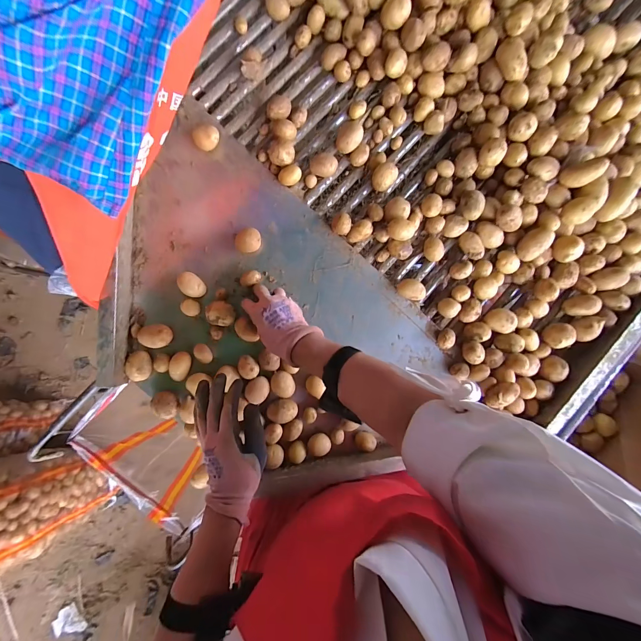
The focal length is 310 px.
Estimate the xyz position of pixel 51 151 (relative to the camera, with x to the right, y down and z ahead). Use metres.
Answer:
(-0.259, -0.163, 0.296)

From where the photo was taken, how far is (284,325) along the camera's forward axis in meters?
0.45

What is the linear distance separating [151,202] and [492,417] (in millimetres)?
587

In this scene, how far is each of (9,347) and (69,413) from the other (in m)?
1.03

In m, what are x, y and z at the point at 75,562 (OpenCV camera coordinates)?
(-0.935, 0.923, 1.172)

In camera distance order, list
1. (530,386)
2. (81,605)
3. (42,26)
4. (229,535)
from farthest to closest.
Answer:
1. (81,605)
2. (530,386)
3. (229,535)
4. (42,26)

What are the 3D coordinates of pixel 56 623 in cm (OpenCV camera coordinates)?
(-98.4, 112.7, 114.3)

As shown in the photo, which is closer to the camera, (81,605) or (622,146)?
(622,146)

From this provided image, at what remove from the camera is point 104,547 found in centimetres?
118.6

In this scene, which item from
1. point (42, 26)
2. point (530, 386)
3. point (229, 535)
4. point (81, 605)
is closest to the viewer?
point (42, 26)

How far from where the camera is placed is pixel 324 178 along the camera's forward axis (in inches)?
22.06

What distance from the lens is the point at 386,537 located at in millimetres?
214

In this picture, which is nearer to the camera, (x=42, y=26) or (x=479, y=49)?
(x=42, y=26)

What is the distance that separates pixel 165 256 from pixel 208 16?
331 mm

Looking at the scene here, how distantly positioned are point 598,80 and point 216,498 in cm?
96.3

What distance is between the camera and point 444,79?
569mm

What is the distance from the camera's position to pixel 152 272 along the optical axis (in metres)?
0.53

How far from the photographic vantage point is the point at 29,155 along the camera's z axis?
11.64 inches

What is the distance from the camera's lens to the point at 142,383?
1.724 feet

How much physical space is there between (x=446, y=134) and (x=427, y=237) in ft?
0.71

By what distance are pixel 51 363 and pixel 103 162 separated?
126.9 centimetres

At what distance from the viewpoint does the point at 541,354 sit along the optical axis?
1.871 ft

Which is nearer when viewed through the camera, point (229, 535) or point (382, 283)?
point (229, 535)
